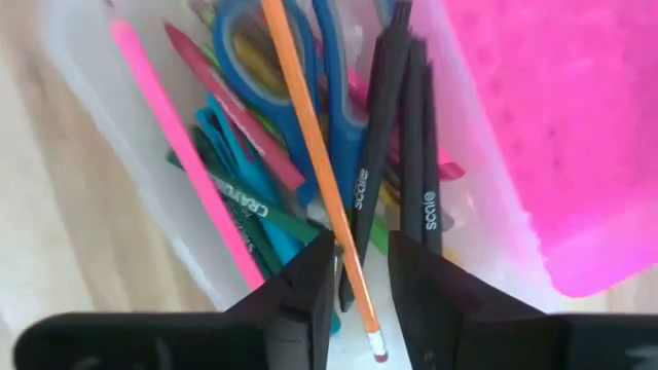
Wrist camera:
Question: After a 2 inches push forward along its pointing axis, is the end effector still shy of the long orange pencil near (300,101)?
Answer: nope

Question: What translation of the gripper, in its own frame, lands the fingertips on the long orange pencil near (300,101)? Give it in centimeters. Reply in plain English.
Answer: The hand-frame displacement from the fingertips to the long orange pencil near (300,101) is 2.1 centimeters left, 4.2 centimeters up and 3.0 centimeters forward.

